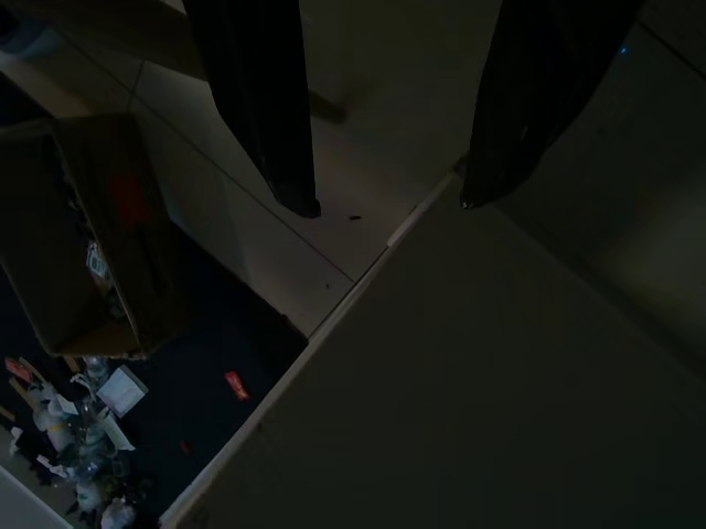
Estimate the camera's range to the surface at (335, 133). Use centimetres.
About 73.0 cm
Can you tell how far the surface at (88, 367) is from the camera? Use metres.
About 1.145 m
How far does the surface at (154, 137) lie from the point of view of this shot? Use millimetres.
About 872 mm
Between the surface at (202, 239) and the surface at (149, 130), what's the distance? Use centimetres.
About 23.7 cm
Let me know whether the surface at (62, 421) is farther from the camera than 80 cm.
Yes
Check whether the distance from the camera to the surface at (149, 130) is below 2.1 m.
Yes
